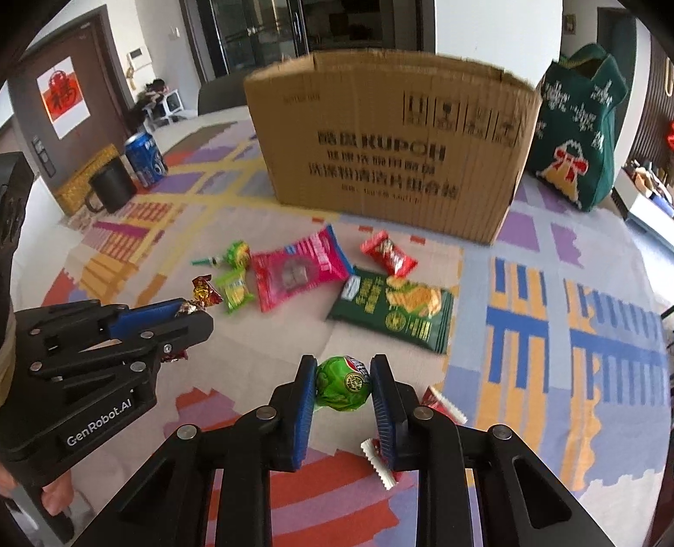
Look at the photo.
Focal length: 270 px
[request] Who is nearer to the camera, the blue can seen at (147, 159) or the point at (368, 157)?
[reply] point at (368, 157)
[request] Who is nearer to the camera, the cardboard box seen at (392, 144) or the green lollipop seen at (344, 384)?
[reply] green lollipop
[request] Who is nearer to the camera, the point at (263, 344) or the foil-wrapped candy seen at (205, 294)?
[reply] foil-wrapped candy seen at (205, 294)
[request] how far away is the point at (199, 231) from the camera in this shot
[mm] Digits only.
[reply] 288
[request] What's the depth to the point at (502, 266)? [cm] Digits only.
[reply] 20.9
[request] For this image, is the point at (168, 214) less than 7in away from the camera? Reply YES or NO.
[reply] NO.
